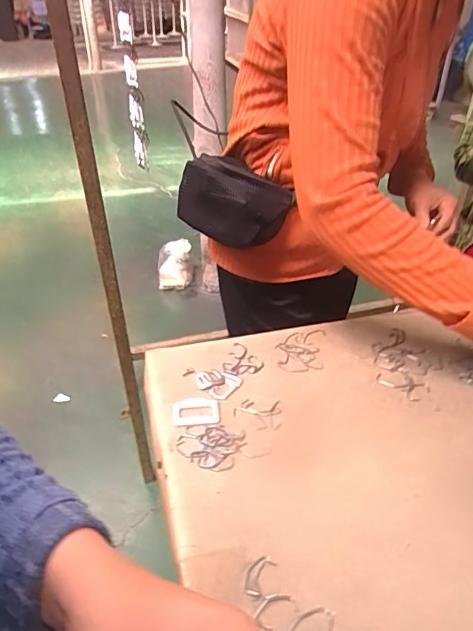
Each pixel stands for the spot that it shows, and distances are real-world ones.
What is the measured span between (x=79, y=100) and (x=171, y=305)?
140.3cm

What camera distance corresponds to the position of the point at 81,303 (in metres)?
2.067

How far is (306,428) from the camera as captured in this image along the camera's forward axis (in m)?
0.516

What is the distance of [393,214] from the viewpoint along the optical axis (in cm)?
49.5

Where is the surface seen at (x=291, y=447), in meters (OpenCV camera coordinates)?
(0.057, 0.139, 0.498)

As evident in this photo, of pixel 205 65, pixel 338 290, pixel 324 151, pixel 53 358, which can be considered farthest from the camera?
pixel 53 358

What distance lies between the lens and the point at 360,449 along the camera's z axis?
19.56 inches

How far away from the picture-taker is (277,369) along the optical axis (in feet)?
1.954

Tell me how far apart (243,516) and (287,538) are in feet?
0.142

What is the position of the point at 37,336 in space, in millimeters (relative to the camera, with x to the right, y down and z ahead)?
(-824, 90, 1921)

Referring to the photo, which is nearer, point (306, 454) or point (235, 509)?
point (235, 509)

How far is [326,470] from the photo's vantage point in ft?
1.572

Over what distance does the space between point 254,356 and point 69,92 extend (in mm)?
491

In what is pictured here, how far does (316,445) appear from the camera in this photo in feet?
1.643

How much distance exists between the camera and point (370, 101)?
18.78 inches

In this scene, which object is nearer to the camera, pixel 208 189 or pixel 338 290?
pixel 208 189

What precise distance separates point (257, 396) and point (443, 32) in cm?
54.1

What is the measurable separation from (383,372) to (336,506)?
19.8 cm

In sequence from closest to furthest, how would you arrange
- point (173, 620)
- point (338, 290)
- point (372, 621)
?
point (173, 620) < point (372, 621) < point (338, 290)

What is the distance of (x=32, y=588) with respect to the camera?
0.231 m

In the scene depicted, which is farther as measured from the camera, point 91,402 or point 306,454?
point 91,402

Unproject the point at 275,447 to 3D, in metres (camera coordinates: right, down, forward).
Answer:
(0.041, 0.139, 0.497)

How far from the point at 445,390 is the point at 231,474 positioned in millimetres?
278
